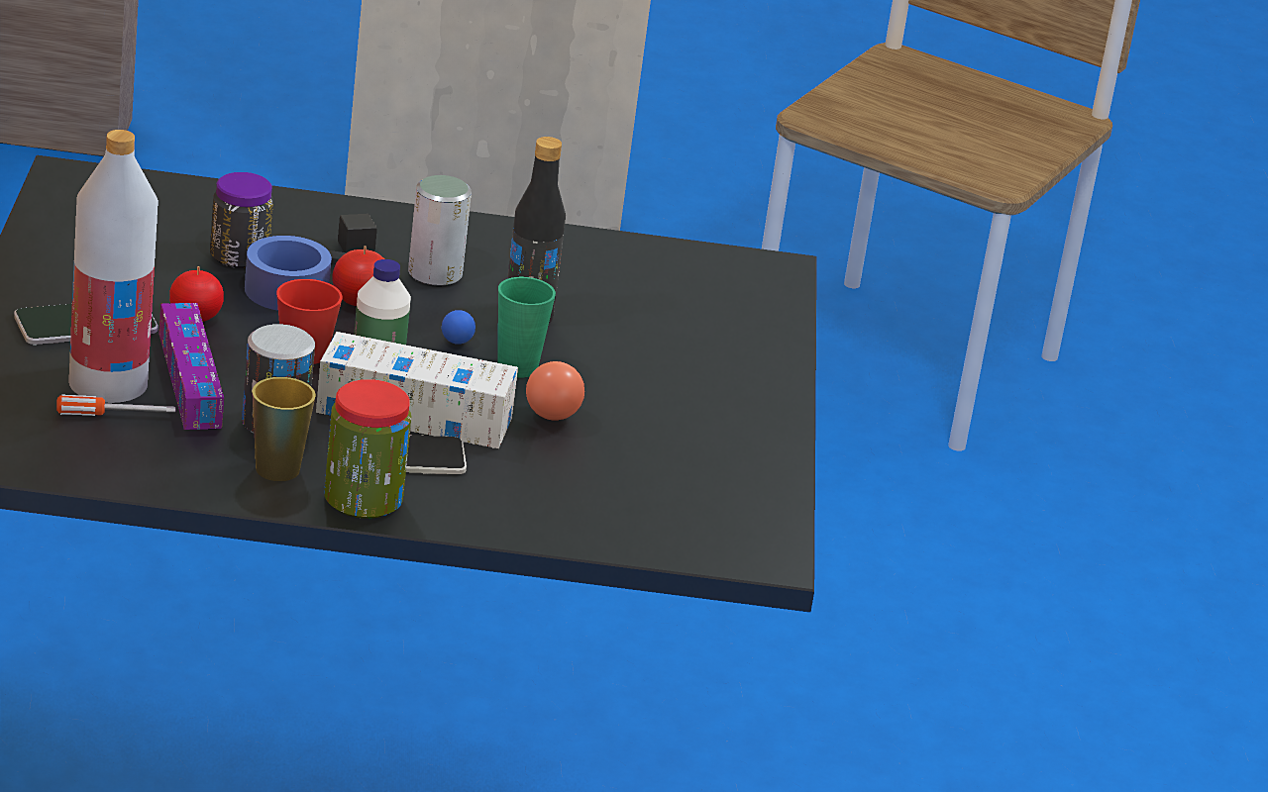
(1) depth of the bottle located at (383, 305)
A rough figure will do.
Solution: 3.9 meters
(2) From where this photo was taken, how far away is the can located at (439, 231)? A rough figure will do.
Solution: 4.1 meters
(3) Of the two, the point at (265, 666) and the jar located at (240, 216), which one is farther back?
Solution: the point at (265, 666)
(4) quick check: the point at (226, 608) or the screwdriver located at (99, 406) closer to cam?
Solution: the screwdriver located at (99, 406)
(5) How far into the scene is the point at (1051, 775), counting from the camera? A rough figure will do.
Solution: 4.9 meters
